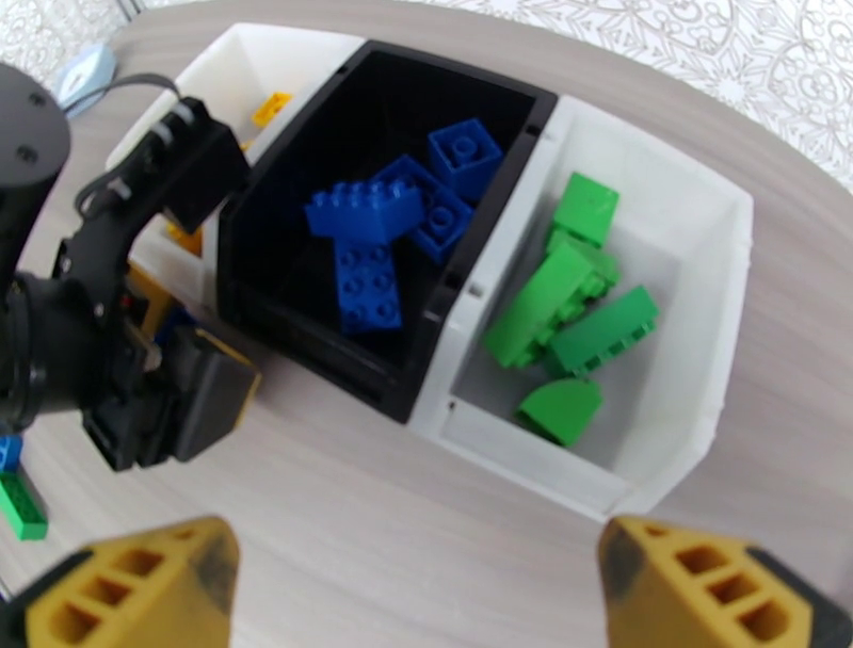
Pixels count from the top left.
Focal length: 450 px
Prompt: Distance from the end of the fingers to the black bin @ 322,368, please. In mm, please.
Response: About 135 millimetres straight-line.

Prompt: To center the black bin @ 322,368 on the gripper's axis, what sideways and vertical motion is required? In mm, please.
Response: The gripper should go 51 millimetres to the left and 30 millimetres down.

